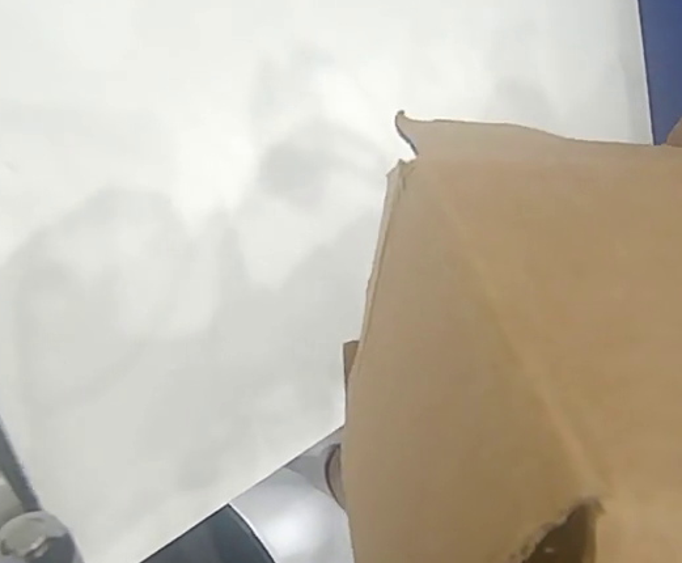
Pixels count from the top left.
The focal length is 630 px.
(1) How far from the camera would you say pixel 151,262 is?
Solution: 0.246 m
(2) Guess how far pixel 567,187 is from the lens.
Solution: 0.115 m
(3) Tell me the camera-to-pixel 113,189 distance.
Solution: 0.239 m
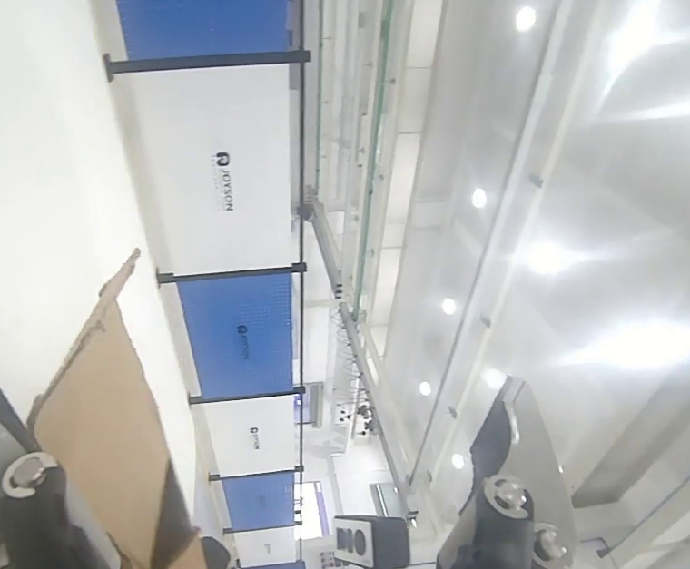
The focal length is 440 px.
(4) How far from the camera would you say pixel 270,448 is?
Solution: 4.501 m
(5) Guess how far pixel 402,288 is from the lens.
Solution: 6.766 m
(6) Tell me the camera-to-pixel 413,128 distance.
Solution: 5.844 m
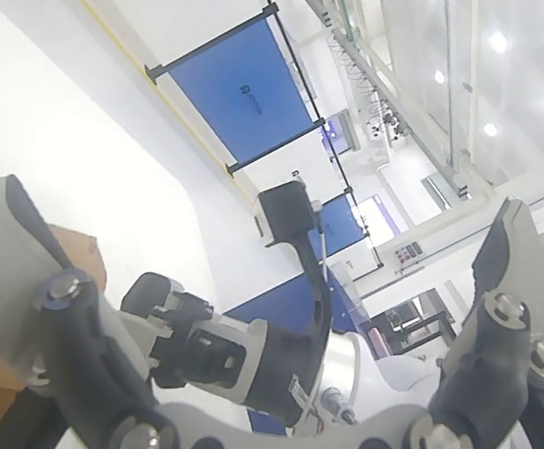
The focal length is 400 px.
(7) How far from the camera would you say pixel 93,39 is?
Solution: 2.481 m
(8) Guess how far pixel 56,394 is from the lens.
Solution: 0.076 m
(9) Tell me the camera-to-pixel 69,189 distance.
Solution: 0.428 m
